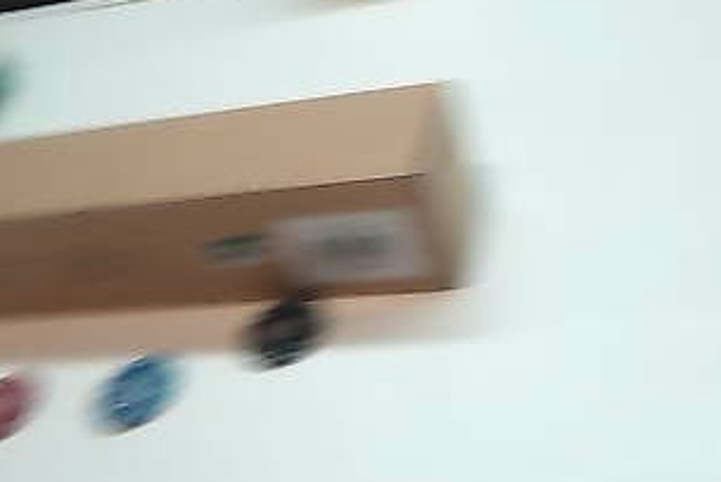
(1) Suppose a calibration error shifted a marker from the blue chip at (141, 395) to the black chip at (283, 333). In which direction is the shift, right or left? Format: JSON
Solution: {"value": "right"}
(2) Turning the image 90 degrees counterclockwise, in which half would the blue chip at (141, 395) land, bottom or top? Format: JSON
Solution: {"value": "bottom"}
